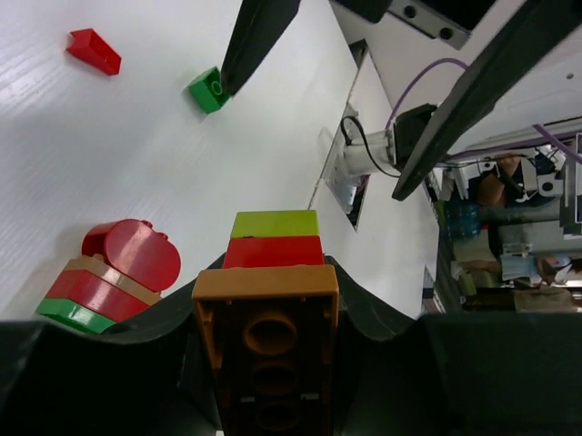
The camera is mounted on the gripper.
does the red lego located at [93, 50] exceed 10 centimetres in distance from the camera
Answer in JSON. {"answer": true}
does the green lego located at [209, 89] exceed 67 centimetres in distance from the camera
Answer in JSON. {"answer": false}
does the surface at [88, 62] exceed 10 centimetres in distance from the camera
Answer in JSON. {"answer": true}
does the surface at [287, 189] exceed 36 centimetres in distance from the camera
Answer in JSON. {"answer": true}
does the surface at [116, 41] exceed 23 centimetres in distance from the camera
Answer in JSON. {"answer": true}
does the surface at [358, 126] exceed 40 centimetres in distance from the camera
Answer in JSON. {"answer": true}
